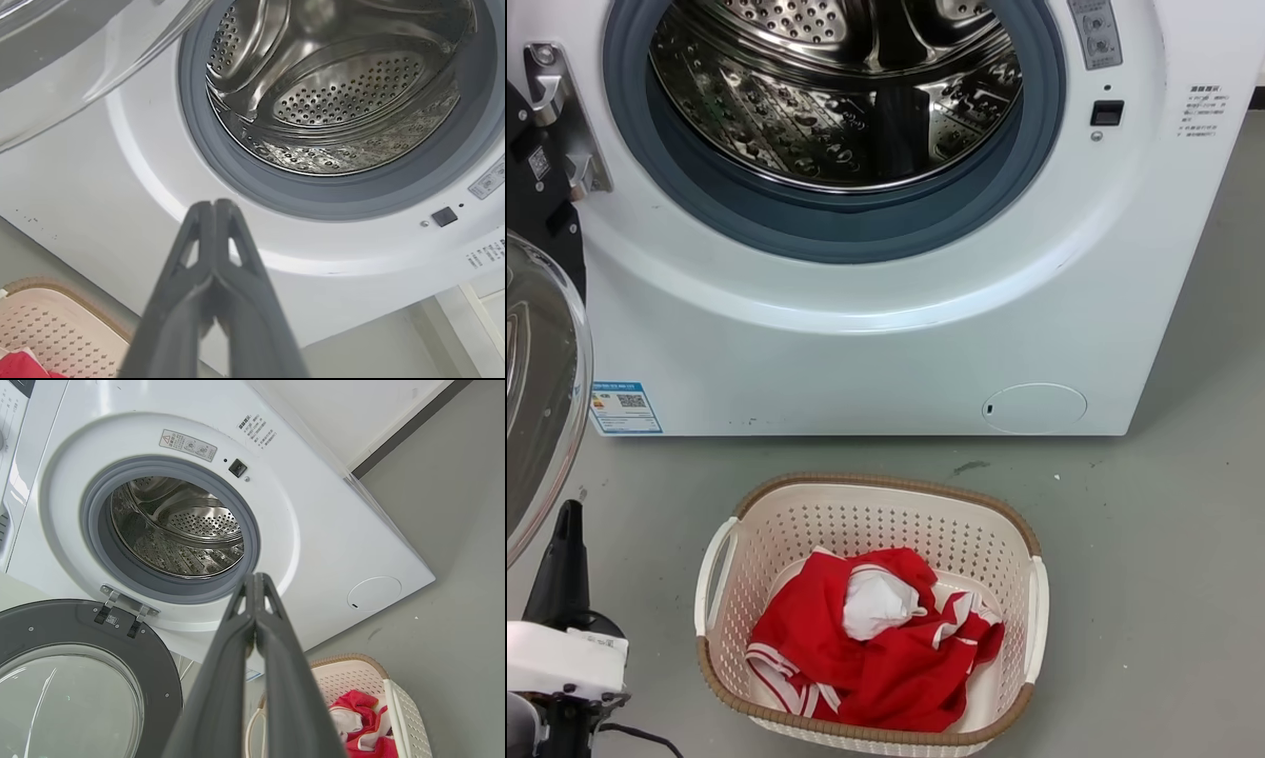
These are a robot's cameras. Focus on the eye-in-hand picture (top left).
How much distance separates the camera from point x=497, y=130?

17.3 inches.

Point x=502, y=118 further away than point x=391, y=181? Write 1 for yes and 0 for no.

0

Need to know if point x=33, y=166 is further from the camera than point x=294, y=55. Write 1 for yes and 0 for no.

0

